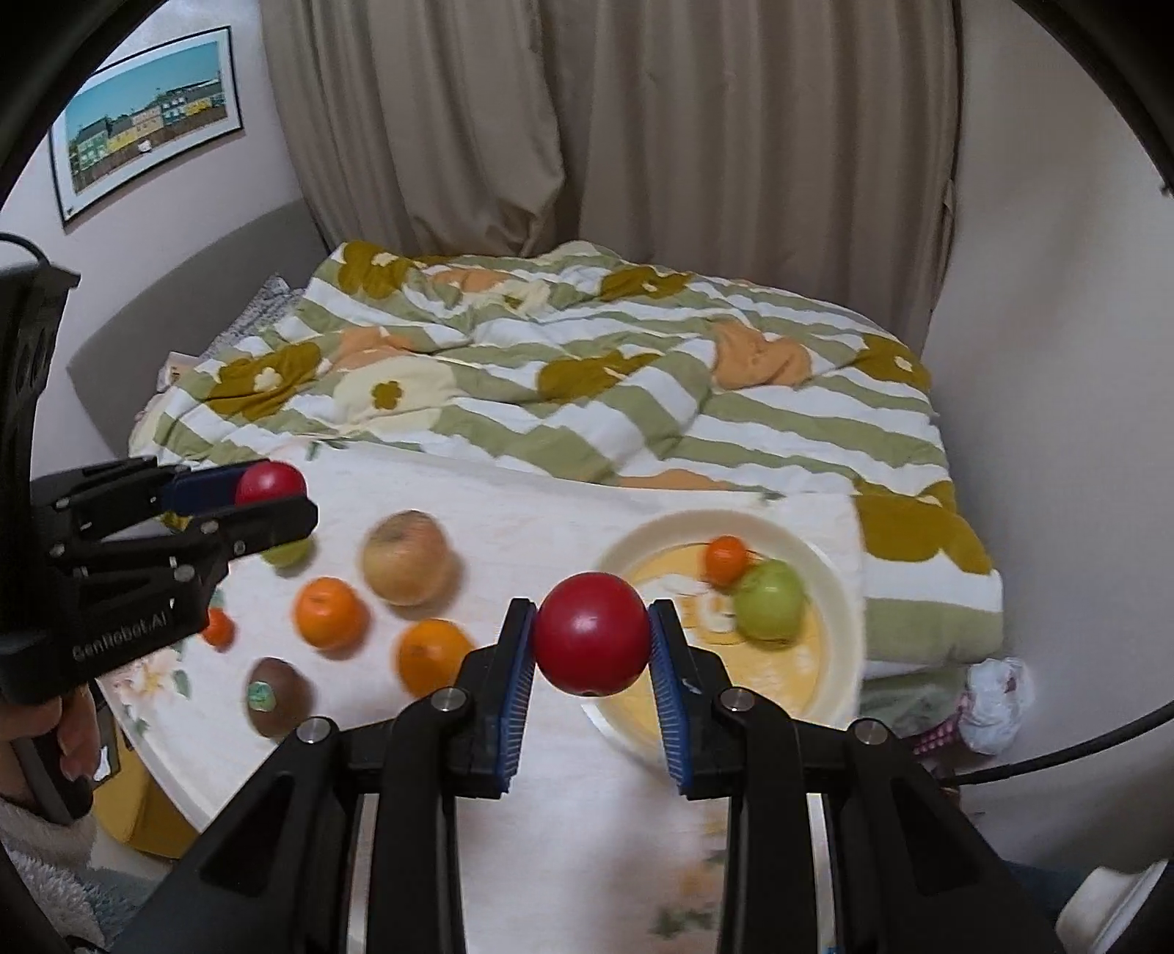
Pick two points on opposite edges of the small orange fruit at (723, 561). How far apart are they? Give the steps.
Actual span ≈ 3.8 cm
Edge pixels: (705, 580), (743, 542)
Apparent span = √((743 - 705)² + (580 - 542)²) = 54 px
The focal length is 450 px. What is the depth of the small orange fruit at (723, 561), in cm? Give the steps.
Depth = focal length · actual span / apparent span = 450 · 3.8 / 54 = 31.7 cm
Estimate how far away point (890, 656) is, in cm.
40.7
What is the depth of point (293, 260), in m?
1.204
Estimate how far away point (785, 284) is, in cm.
116.0
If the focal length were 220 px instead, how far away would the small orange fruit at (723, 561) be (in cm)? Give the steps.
Depth = focal length · actual span / apparent span = 220 · 3.8 / 54 = 15.5 cm
